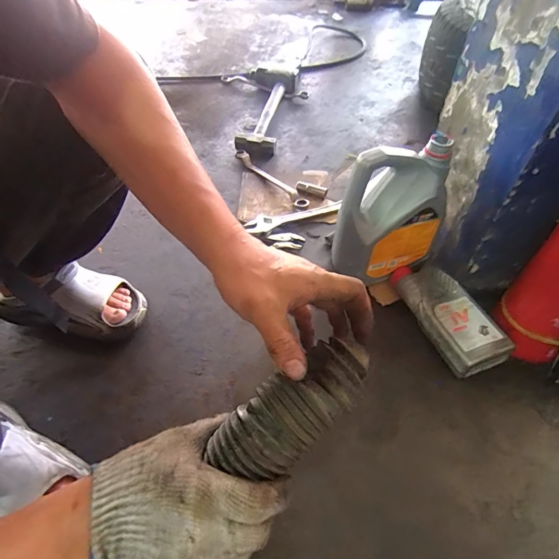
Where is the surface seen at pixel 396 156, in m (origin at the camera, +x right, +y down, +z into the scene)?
(0.189, -0.198, 0.616)

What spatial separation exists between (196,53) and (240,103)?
20.94 inches

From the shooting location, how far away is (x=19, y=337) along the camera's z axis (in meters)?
0.718

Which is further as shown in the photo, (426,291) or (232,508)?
(426,291)

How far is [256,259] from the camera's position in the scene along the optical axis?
31.5 centimetres

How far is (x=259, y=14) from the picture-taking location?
198.9 cm

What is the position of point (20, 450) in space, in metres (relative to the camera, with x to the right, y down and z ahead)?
(-0.345, 0.228, 0.507)

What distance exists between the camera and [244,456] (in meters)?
0.302

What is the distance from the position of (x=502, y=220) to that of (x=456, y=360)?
0.783 feet

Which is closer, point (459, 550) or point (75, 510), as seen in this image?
point (75, 510)

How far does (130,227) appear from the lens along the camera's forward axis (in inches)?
35.68

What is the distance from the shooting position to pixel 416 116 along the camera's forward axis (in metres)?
1.276

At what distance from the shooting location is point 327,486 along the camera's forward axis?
53.8 centimetres

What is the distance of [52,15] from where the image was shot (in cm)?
28.9

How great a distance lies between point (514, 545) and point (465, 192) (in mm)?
550

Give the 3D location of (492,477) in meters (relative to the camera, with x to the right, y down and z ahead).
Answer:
(0.312, 0.291, 0.560)

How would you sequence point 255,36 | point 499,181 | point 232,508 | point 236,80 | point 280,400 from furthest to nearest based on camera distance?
point 255,36, point 236,80, point 499,181, point 280,400, point 232,508

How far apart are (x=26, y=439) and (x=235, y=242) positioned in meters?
0.454

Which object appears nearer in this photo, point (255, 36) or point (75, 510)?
point (75, 510)

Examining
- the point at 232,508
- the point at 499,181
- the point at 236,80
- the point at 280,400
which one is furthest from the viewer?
the point at 236,80

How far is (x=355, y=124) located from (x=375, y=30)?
97.9 cm

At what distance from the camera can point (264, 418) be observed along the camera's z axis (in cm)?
30.8

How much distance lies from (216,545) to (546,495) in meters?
0.520
